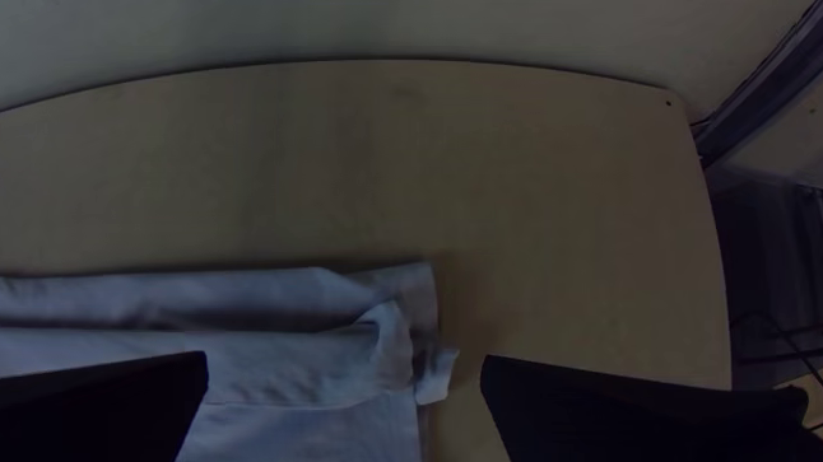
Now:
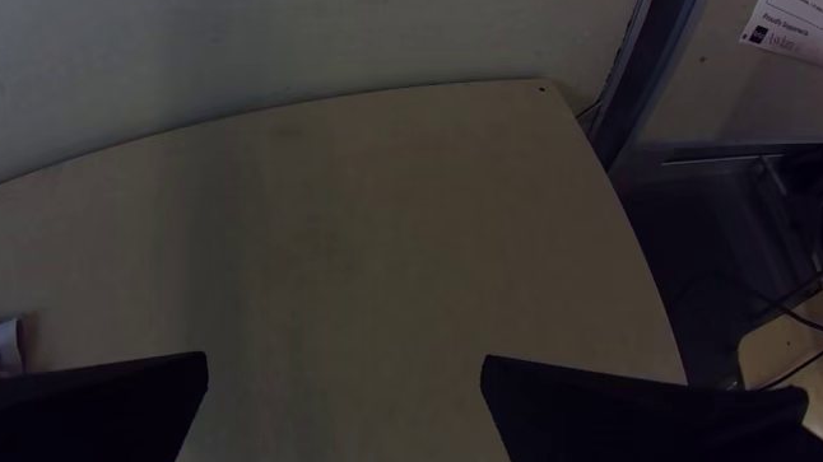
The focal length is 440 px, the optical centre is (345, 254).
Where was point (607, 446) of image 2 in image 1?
on the gripper
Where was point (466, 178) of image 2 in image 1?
[590, 192]
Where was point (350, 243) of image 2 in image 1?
[468, 245]
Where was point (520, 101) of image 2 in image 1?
[647, 111]
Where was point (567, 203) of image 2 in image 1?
[675, 240]
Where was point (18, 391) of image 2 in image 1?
on the gripper
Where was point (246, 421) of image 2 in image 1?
[335, 426]
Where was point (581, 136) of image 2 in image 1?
[697, 167]
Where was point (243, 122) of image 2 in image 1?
[352, 70]
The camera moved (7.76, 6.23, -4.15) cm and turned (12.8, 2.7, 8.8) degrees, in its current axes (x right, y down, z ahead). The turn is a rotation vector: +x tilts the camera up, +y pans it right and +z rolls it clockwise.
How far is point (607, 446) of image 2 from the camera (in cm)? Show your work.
In image 1: it moves with the camera, so can't triangulate
Depth by eye ≈ 5.7 cm
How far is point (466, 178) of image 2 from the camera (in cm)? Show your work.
In image 1: (590, 192)
Lens distortion: too large to triangulate
Depth by eye ≈ 38.9 cm
